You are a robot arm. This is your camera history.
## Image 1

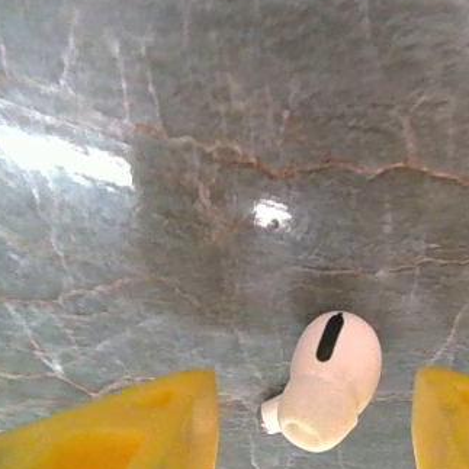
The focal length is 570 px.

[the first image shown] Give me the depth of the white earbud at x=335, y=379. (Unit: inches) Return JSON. {"result_in": 3.6}
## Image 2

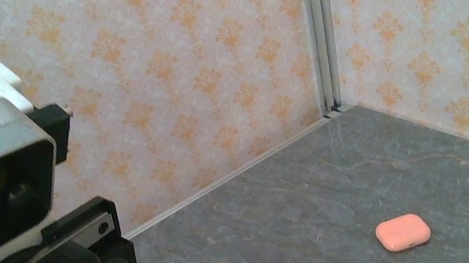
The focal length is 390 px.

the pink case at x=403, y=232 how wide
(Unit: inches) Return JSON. {"result_in": 1.7}
